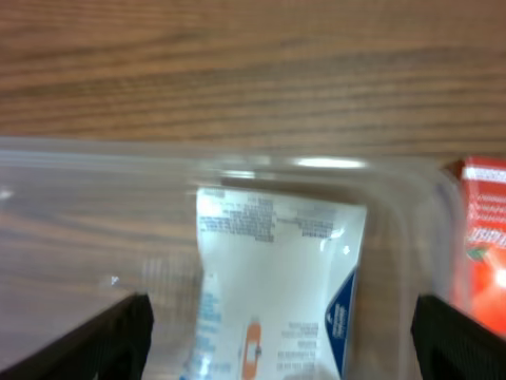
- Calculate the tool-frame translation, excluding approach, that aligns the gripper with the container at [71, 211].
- Left: 12.5 cm, down: 2.7 cm.
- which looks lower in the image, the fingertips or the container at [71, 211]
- The fingertips.
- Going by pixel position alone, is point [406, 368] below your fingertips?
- Yes.
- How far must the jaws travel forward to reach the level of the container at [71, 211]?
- About 10.8 cm.
